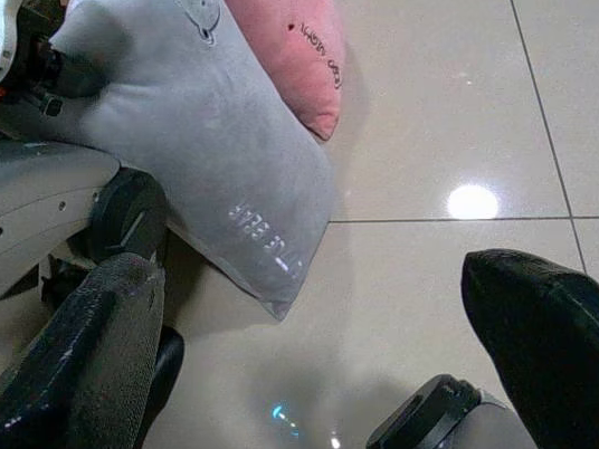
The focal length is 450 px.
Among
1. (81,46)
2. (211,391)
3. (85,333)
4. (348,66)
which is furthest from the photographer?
(348,66)

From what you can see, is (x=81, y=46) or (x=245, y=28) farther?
(x=245, y=28)

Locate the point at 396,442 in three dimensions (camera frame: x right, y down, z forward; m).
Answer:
(0.056, 0.128, 0.264)

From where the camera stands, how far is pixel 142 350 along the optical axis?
0.08 metres

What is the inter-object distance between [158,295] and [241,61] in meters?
0.38

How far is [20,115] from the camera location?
0.32 m

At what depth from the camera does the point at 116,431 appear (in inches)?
2.87

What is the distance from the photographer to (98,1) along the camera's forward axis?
1.057 feet

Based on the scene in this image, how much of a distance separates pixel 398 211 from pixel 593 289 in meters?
0.57

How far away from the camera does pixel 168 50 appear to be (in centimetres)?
36.2

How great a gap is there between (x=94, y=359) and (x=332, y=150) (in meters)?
0.63

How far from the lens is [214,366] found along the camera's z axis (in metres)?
0.59

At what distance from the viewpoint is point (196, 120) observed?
1.278ft

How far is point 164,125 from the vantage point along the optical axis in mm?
371

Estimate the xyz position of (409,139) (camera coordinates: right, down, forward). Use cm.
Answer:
(16.1, -12.5, 67.6)

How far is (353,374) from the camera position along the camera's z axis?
1.859 ft

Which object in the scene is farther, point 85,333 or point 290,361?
point 290,361

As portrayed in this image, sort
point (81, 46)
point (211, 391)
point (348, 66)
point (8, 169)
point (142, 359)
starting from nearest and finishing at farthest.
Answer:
point (142, 359)
point (8, 169)
point (81, 46)
point (211, 391)
point (348, 66)

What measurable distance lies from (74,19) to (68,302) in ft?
1.03

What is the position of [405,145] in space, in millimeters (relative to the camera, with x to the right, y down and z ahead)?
(154, -115, 673)

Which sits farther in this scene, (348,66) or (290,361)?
(348,66)

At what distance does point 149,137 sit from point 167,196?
0.06 m

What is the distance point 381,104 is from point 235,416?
19.35 inches
